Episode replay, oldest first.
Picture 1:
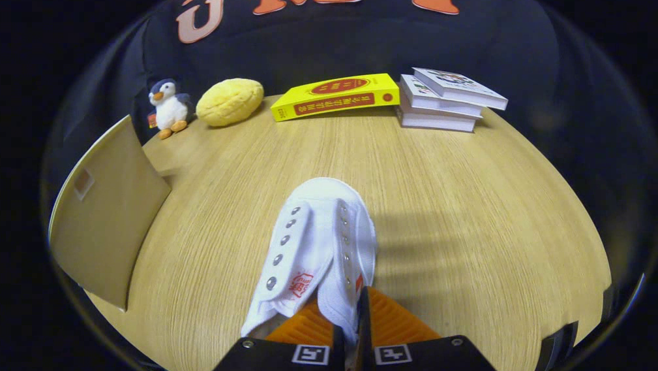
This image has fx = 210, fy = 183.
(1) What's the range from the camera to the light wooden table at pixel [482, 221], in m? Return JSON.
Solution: {"result_m": 0.205}
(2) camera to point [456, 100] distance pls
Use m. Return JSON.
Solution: {"result_m": 0.320}
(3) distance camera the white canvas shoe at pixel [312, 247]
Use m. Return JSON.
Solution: {"result_m": 0.133}
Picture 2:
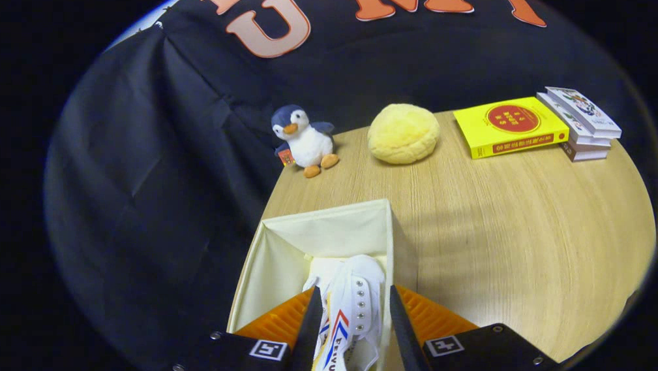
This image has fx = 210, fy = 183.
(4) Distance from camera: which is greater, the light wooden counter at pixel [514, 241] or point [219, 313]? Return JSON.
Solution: {"result": "point [219, 313]"}
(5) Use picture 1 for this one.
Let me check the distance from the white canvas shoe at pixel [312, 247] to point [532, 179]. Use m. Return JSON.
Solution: {"result_m": 0.395}
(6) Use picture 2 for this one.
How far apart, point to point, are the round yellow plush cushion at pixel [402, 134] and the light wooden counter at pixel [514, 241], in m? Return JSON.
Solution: {"result_m": 0.312}
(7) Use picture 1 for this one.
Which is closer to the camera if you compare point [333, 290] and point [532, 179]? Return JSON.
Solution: {"result": "point [333, 290]"}
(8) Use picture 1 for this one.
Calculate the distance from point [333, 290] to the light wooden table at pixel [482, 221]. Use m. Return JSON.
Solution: {"result_m": 0.207}
